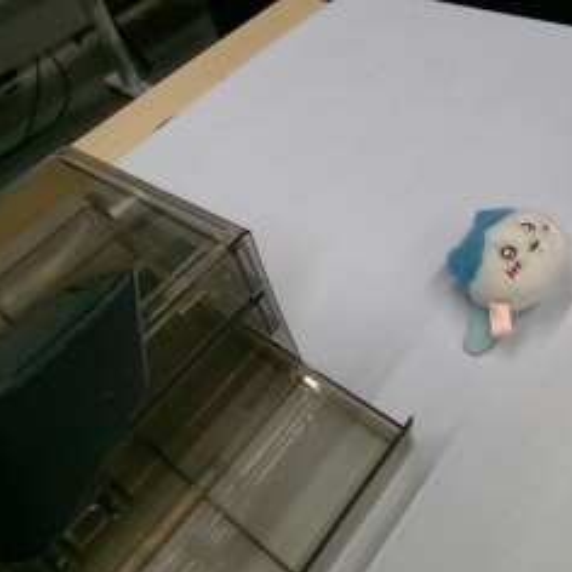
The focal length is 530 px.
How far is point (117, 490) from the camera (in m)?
0.207
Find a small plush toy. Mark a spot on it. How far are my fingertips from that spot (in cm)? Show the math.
Where the fingertips would meet: pixel (384, 300), depth ~ 11.2 cm
Small plush toy: pixel (505, 262), depth ~ 26.8 cm
Ahead = object depth - fingertip depth = 26.8 - 11.2 = 15.6 cm
Right of the fingertips ~ 7.6 cm
Down from the fingertips ~ -1.6 cm
Distance = sqrt(ahead**2 + right**2 + down**2) = sqrt(15.6**2 + 7.6**2 + (-1.6)**2) = 17.4 cm
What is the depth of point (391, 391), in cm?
26.8
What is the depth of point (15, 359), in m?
0.066
